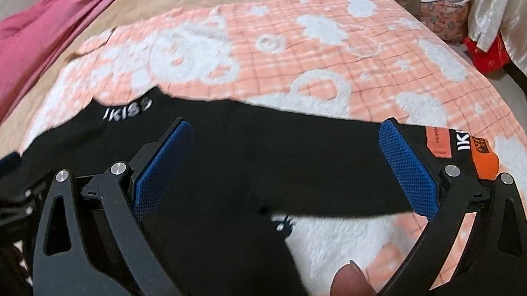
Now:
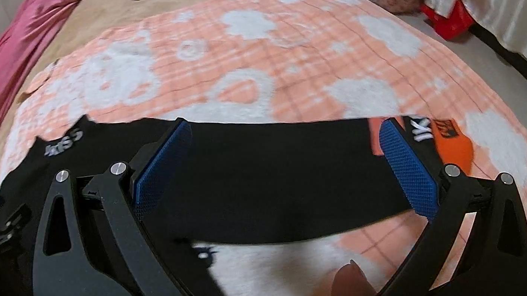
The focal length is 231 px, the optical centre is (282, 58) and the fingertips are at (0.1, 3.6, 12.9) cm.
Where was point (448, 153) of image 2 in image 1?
[481, 165]
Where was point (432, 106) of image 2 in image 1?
[471, 126]
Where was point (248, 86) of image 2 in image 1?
[327, 85]
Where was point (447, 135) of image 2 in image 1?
[480, 150]
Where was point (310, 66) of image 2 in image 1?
[380, 76]
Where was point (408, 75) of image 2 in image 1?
[456, 97]
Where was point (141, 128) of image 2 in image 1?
[221, 108]
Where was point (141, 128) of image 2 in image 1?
[222, 108]
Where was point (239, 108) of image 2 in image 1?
[319, 103]
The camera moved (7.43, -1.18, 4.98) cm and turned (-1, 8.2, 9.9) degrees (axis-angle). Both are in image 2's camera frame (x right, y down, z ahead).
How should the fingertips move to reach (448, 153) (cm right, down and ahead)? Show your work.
In image 1: (481, 165)
Lens distortion: too large to triangulate
Depth by eye ≈ 19.3 cm
Right of the camera ≈ 18.6 cm
Down from the camera ≈ 10.7 cm
From the fingertips = (right, down, depth) - fingertips = (18.6, 10.7, 19.3) - (0.1, 3.6, 12.9) = (18.5, 7.1, 6.4) cm
Between the fingers? no
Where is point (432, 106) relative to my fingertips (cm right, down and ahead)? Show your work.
In image 1: (471, 126)
Lens distortion: too large to triangulate
Depth by eye ≈ 26.3 cm
Right of the camera ≈ 20.5 cm
Down from the camera ≈ 6.6 cm
From the fingertips = (right, down, depth) - fingertips = (20.5, 6.6, 26.3) - (0.1, 3.6, 12.9) = (20.4, 3.0, 13.4) cm
Between the fingers? no
